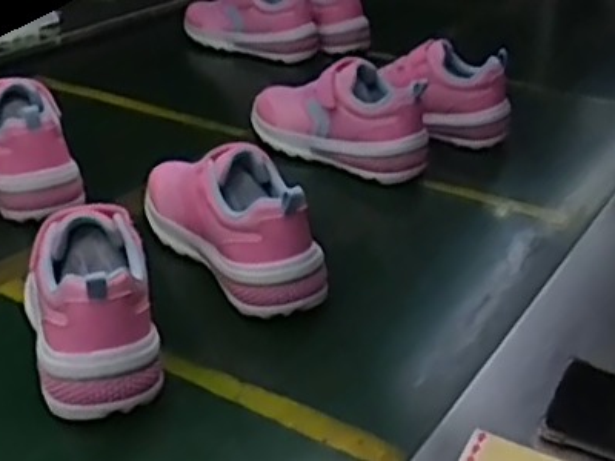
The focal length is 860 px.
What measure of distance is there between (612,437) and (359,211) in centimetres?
41.8

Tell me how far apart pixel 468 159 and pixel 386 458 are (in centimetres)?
48.0

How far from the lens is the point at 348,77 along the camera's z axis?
0.827m

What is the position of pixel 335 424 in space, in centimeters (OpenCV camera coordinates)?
(1.8, 12.2, 53.9)

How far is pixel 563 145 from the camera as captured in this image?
4.151 feet

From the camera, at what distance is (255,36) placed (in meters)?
1.148

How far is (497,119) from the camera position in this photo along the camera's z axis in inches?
35.22

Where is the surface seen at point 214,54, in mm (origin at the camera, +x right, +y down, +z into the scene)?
(-130, -245, 1200)

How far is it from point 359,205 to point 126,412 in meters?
0.382

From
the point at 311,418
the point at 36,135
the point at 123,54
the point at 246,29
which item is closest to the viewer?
the point at 311,418

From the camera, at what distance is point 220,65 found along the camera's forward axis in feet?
3.955

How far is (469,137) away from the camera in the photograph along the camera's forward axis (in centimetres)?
90.5

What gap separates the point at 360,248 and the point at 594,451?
1.392 ft

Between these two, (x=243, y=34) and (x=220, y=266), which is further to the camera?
(x=243, y=34)

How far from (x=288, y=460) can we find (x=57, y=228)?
0.208 meters

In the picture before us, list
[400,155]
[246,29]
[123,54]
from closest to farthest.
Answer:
[400,155] < [246,29] < [123,54]

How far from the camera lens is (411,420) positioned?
90.5 centimetres

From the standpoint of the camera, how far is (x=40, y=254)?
55.1 cm

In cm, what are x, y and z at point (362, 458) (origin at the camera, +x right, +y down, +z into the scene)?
(3.2, 13.6, 51.1)

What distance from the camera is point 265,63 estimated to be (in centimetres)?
116.2

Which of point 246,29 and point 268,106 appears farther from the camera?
point 246,29

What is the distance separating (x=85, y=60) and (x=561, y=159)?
72.9 centimetres

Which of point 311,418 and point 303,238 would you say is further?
point 303,238
